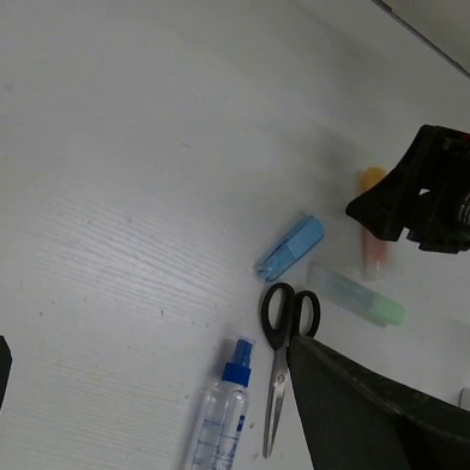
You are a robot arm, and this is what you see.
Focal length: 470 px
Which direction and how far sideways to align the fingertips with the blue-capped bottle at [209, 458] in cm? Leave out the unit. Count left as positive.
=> -4.0
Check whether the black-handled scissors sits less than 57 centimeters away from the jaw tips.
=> Yep.
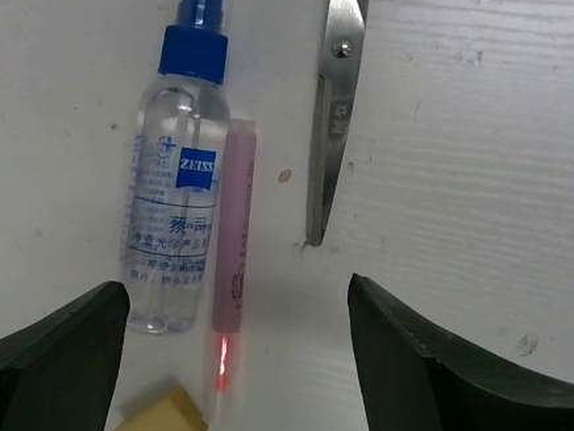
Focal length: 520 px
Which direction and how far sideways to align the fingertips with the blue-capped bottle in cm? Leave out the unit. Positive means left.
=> 1.8
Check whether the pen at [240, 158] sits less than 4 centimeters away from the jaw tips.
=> Nope.
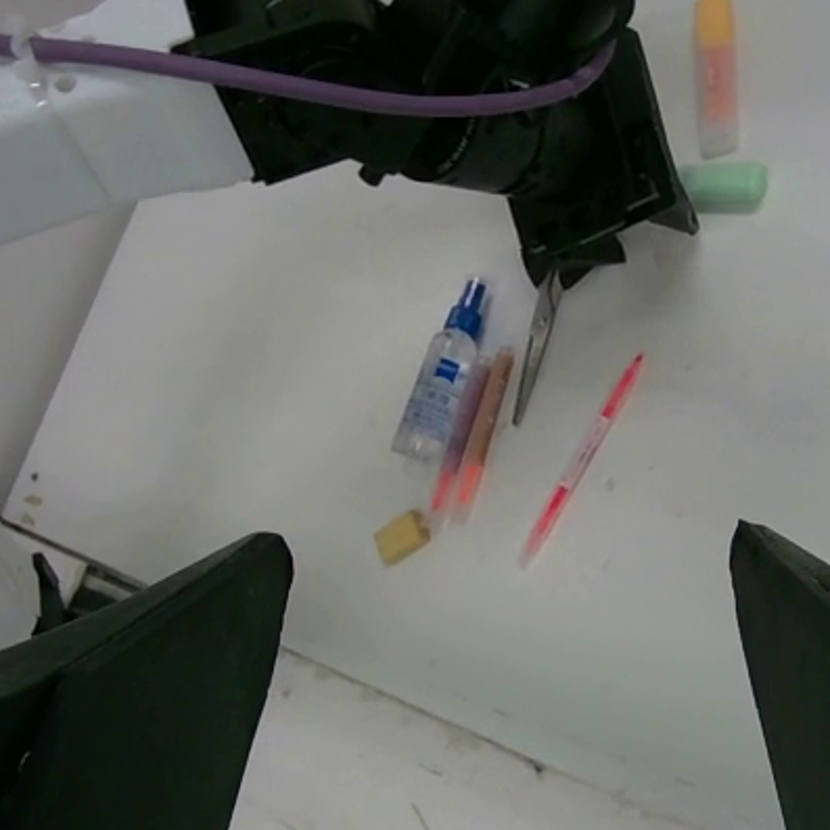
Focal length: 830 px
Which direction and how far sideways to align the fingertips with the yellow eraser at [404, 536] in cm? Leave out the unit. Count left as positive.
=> 8.0
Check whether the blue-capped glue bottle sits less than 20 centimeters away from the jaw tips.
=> Nope.
